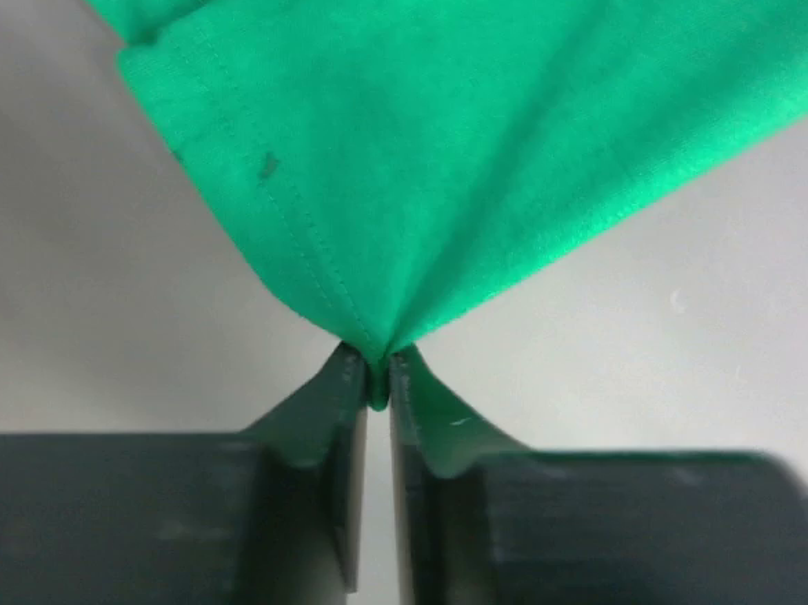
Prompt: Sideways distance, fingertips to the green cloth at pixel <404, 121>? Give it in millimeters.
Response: 7 right

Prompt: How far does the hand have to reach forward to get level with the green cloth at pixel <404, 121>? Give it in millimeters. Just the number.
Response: 39

